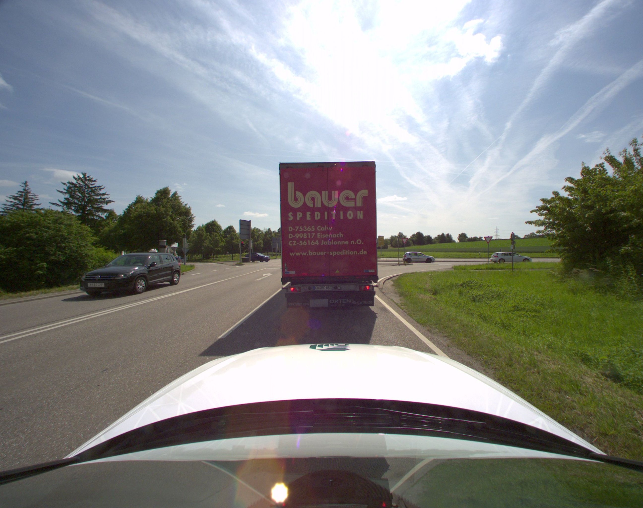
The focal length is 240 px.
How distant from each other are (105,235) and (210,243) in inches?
1445

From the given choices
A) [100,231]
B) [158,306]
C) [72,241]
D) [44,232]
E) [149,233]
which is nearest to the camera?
[158,306]

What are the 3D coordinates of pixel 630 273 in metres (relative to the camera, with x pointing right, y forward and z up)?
(10.20, 8.06, -0.69)

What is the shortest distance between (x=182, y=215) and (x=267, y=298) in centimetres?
2955

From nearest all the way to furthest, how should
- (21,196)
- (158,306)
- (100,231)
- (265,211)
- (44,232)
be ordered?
(265,211) < (158,306) < (44,232) < (100,231) < (21,196)

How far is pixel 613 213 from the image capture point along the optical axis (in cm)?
839

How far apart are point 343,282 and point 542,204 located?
11.2 meters

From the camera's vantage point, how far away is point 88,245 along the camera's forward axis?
591 inches

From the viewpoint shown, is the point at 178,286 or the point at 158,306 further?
the point at 178,286

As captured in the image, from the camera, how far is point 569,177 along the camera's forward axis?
32.3ft

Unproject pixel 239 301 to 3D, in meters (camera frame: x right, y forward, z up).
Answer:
(-2.80, 7.78, -1.54)

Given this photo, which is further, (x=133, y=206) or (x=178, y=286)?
(x=133, y=206)

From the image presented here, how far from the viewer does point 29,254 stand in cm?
1257

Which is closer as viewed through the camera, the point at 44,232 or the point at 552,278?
the point at 552,278

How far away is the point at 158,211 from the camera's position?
1110 inches

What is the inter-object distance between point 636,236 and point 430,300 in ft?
25.1

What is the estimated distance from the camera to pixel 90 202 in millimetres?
47215

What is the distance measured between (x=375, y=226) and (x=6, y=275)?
1859cm

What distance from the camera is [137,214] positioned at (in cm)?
2748

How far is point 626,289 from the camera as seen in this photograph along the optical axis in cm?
706

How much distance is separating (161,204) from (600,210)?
36520 mm

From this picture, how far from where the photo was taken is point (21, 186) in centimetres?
4502

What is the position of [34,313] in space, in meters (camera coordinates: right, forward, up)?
(-7.73, 6.37, -1.60)
